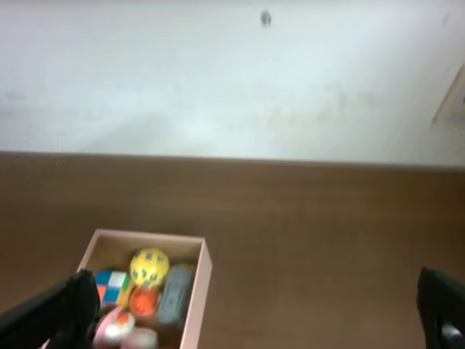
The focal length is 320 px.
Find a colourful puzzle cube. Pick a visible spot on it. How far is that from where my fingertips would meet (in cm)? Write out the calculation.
Where the fingertips would meet: at (248, 289), depth ~ 9.5 cm
Colourful puzzle cube: at (112, 281), depth ~ 51.6 cm
Ahead = object depth - fingertip depth = 51.6 - 9.5 = 42.1 cm
Right of the fingertips ~ -22.5 cm
Down from the fingertips ~ 14.3 cm
Straight-line distance = sqrt(ahead**2 + right**2 + down**2) = sqrt(42.1**2 + (-22.5)**2 + 14.3**2) = 49.8 cm
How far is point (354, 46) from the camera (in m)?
0.524
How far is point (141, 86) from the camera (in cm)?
62.0
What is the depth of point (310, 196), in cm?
68.3
